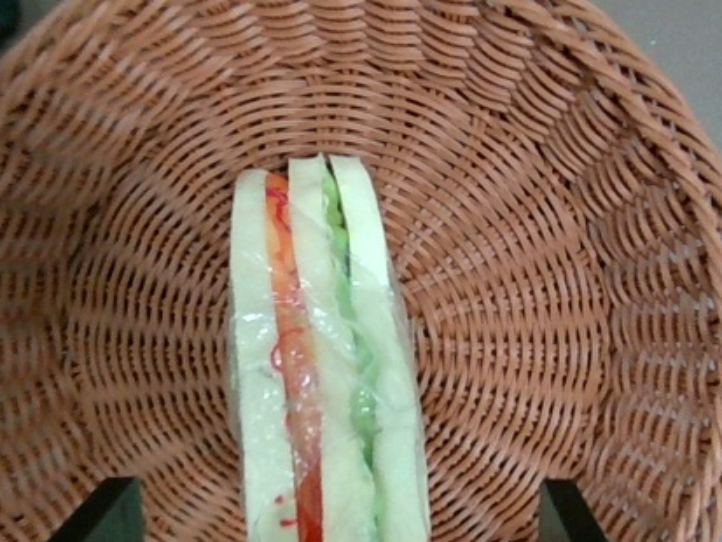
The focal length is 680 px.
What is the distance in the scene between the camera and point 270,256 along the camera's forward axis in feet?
0.700

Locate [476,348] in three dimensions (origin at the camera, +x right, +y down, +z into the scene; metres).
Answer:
(0.045, 0.030, 0.260)

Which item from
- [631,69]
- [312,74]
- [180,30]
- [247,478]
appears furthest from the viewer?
[312,74]

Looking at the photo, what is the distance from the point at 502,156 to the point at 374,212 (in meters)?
0.063

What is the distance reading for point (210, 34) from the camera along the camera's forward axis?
0.796 ft

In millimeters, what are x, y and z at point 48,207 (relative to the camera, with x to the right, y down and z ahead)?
(-117, -24, 260)

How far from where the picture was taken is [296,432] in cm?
17.7

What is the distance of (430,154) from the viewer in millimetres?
257

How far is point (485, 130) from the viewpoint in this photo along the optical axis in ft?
0.846

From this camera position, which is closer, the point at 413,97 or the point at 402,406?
the point at 402,406

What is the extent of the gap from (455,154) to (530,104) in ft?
0.110

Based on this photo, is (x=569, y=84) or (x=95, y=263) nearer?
(x=569, y=84)

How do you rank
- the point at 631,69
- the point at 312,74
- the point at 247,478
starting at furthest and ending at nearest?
the point at 312,74 → the point at 631,69 → the point at 247,478

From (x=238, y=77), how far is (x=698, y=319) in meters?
0.190

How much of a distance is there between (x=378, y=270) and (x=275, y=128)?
0.268 feet

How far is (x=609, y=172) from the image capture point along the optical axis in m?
0.235

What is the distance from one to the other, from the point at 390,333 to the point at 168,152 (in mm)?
124

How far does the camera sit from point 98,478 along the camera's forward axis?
0.279m

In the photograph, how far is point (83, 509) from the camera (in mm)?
135

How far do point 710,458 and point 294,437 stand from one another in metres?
0.139

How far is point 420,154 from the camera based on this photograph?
0.257 m

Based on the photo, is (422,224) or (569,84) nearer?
(569,84)

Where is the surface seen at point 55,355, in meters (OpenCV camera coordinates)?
(-0.122, 0.034, 0.276)
